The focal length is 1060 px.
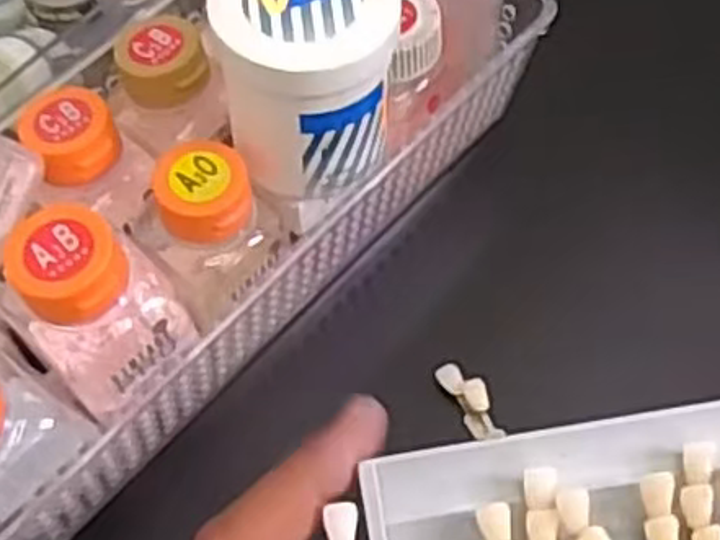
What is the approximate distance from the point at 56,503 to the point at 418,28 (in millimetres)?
190

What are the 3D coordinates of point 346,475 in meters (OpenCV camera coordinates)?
(-0.003, 0.050, 0.257)

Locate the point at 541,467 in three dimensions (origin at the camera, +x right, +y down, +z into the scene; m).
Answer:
(0.044, 0.048, 0.256)

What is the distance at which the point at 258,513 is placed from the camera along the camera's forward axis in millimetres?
252

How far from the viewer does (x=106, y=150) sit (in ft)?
1.109

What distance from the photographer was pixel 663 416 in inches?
10.45

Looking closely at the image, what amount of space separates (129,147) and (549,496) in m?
0.195

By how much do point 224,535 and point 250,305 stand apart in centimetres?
9.9

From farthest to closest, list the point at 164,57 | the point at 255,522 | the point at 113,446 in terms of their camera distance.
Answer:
the point at 164,57 > the point at 113,446 > the point at 255,522

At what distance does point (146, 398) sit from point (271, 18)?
11.8 centimetres

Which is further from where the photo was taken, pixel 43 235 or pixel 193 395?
pixel 193 395

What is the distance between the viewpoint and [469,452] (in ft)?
0.858

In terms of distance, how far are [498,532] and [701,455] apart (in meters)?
0.053

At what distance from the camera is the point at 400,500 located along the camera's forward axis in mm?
260

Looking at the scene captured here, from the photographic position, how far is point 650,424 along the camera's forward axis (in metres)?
0.265

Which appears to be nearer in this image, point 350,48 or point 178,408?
point 350,48

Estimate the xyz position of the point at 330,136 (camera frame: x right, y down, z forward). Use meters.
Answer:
(-0.009, -0.041, 0.323)

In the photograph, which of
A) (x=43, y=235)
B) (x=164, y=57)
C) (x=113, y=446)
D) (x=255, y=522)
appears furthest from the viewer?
(x=164, y=57)

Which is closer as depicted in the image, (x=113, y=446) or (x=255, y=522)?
(x=255, y=522)

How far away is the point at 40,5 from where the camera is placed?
399mm

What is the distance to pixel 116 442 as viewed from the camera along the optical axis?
316 millimetres

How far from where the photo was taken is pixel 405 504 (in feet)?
0.852
